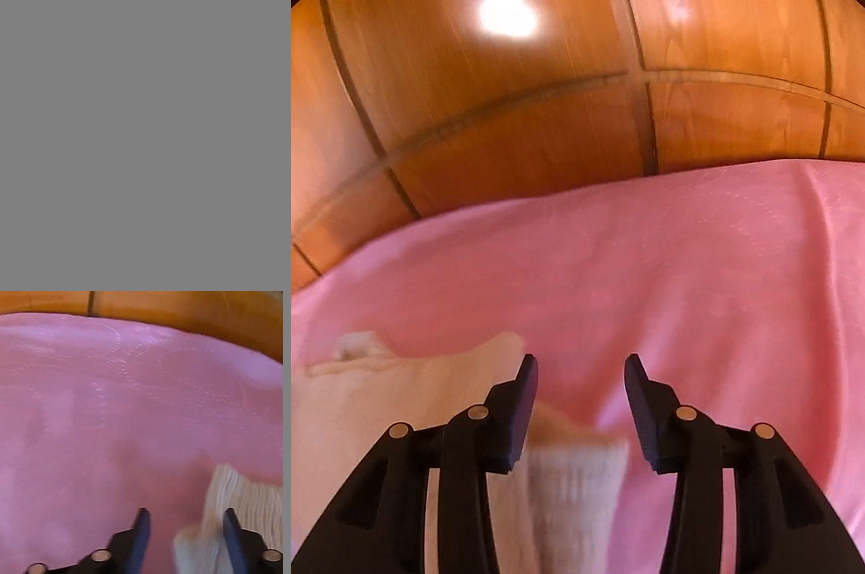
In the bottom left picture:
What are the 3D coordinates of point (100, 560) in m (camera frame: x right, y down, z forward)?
(-0.018, 0.048, 0.074)

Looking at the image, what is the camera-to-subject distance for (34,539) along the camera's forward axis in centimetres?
12.7

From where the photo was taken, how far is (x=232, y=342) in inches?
13.21

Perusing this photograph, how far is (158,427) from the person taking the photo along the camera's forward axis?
20.1 centimetres

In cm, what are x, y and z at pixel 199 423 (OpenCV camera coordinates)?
(5.7, -0.9, 21.2)

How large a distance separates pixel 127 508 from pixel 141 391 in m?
0.12

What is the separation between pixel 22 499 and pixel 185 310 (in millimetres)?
337

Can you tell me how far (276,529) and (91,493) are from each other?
0.14m

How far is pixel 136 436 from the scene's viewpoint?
0.19 metres

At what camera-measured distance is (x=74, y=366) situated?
0.24 m

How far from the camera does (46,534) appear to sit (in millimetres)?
131

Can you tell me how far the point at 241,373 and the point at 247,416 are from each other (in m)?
0.09

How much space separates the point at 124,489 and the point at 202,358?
0.22m

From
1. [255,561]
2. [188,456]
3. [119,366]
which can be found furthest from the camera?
[119,366]

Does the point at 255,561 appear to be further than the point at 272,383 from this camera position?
No

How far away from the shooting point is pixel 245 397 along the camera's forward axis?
256 millimetres

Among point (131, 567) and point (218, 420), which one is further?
point (218, 420)

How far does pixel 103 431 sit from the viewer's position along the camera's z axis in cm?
19.1

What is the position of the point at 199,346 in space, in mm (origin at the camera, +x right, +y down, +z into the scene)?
(81, -132, 307)

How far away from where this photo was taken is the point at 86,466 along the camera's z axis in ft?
0.55

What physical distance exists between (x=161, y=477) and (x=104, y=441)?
57mm

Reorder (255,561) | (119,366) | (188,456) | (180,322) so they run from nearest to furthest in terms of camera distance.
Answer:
(255,561) → (188,456) → (119,366) → (180,322)

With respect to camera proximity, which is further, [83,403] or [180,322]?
[180,322]
